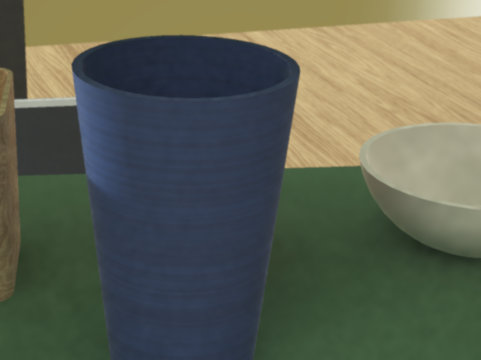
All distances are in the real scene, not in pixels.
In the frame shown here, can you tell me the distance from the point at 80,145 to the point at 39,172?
60mm

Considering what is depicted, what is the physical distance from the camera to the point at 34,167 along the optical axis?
1363 mm

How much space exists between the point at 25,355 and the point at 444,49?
5.561 metres

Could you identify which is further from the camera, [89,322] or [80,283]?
[80,283]

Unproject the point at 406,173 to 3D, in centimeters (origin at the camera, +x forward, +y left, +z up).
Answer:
(52.9, -7.8, 0.3)

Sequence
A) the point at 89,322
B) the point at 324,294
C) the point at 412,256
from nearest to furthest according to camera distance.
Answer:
the point at 89,322 → the point at 324,294 → the point at 412,256

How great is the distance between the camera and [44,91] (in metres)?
4.948

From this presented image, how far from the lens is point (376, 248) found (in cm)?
49.0

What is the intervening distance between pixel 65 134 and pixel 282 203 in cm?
86.5

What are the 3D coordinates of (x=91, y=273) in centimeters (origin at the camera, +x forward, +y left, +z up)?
(45.9, 6.1, -3.8)

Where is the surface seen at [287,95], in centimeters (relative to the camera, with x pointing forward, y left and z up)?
(34.9, -1.5, 2.6)

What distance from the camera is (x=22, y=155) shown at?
135.6cm

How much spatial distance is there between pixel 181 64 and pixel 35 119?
979mm

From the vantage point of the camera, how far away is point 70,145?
1.366 metres

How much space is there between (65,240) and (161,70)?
122 mm

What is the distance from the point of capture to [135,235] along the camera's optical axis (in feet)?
1.164

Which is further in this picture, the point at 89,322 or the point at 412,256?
the point at 412,256

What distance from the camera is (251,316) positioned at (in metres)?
0.382

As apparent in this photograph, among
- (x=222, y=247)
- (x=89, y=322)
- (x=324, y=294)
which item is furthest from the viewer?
(x=324, y=294)

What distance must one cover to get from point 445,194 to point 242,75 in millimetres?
175

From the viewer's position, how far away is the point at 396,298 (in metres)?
0.448

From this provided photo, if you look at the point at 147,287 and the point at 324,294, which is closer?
the point at 147,287

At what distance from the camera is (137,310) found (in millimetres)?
369
